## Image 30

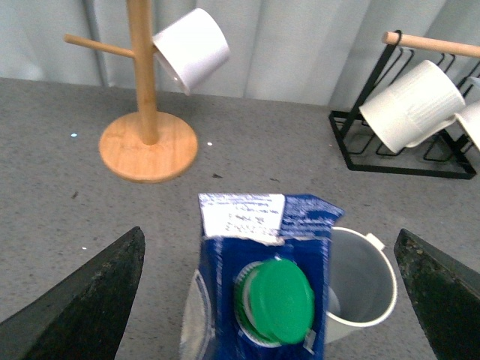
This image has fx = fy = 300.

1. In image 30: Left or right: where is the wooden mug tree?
Left.
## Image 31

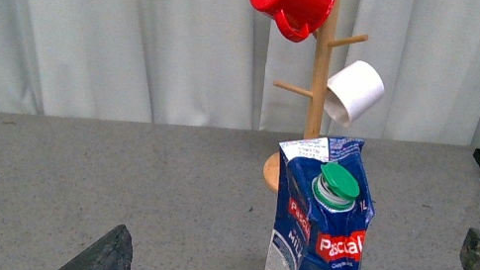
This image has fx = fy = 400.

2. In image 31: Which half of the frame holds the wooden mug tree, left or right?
Right.
